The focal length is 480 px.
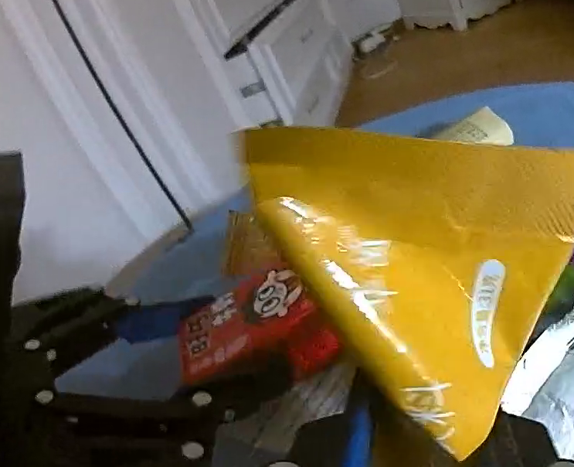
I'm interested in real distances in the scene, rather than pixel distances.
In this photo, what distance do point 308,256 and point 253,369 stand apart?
0.108 m

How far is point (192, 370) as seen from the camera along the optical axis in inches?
8.07

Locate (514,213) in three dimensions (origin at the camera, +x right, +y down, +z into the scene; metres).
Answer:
(0.044, -0.005, 0.087)

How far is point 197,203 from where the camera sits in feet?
2.882

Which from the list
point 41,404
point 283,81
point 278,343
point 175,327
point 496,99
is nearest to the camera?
point 41,404

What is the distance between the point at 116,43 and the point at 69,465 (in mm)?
761

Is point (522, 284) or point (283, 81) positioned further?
point (283, 81)

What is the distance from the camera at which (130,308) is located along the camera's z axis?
0.749 ft

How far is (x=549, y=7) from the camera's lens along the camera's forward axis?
6.591 ft

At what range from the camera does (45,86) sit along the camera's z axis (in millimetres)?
607

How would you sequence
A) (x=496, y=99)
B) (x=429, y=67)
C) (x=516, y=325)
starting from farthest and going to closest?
(x=429, y=67), (x=496, y=99), (x=516, y=325)

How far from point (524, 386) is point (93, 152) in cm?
69.1

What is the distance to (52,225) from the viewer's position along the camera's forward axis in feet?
1.967

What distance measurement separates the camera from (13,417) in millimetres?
134

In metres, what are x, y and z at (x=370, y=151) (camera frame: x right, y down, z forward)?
(0.016, -0.016, 0.094)

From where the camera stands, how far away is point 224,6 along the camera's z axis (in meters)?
1.124

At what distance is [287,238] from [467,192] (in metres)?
0.036

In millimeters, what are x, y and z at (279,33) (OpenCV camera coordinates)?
(-44, -534, 1223)

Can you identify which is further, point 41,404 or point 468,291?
point 41,404

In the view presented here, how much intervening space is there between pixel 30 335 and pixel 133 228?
22.26 inches

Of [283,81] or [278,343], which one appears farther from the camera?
[283,81]

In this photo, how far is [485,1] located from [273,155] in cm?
262.2

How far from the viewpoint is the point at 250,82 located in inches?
44.61
